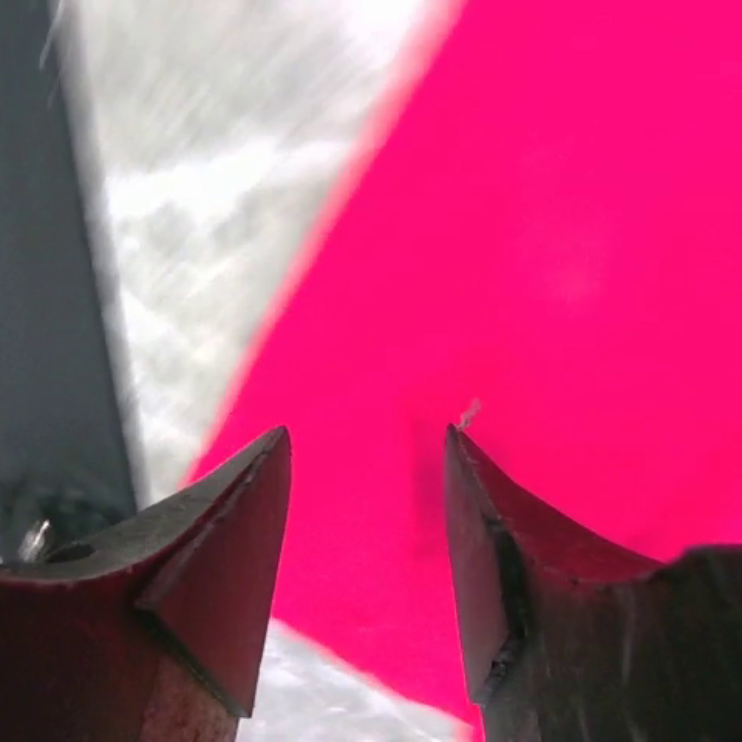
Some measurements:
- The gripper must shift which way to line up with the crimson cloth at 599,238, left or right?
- right
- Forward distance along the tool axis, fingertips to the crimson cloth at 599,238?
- approximately 67 mm
